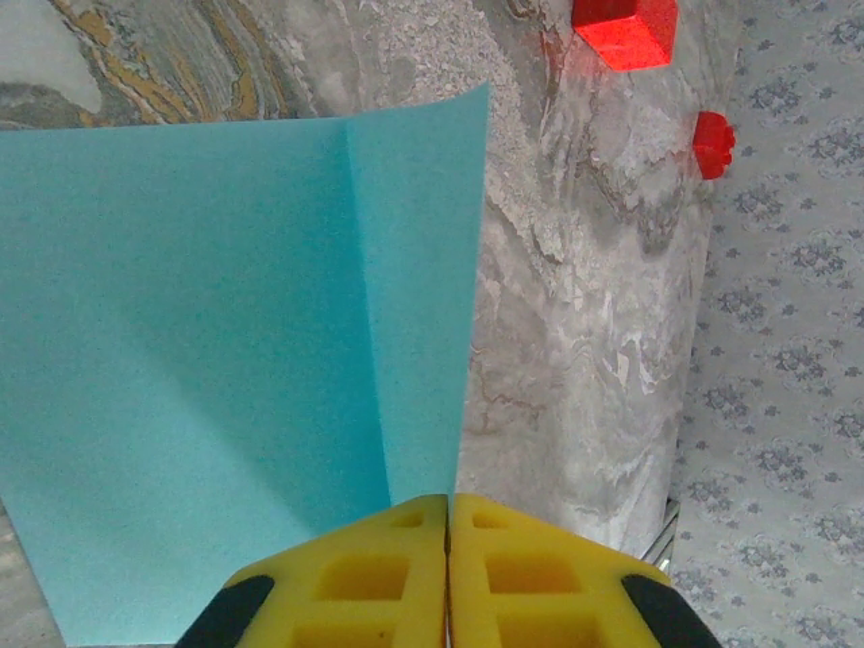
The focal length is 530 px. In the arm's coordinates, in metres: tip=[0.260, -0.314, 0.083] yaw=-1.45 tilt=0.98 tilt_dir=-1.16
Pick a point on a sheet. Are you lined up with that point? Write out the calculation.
Sheet: at (231, 339)
Spot straight below the gripper: (239, 440)
Gap right in the image ≈ 0.000 m
Gap up in the image ≈ 0.025 m
Image right, in the arm's axes = (cos(yaw), sin(yaw)) = (cos(-1.45), sin(-1.45)) = (0.121, -0.993)
Image up, in the arm's axes = (-sin(yaw), cos(yaw)) = (0.993, 0.121)
Move = gap right · image right + gap up · image up = 0.000 · (0.121, -0.993) + 0.025 · (0.993, 0.121) = (0.025, 0.003) m
Goal = tip + move = (0.260, -0.314) + (0.025, 0.003) = (0.285, -0.311) m
Length of the move = √(0.025² + 0.003²) = 0.025 m
Lined up (within 0.02 m)? 0.025 ≥ 0.02, so no
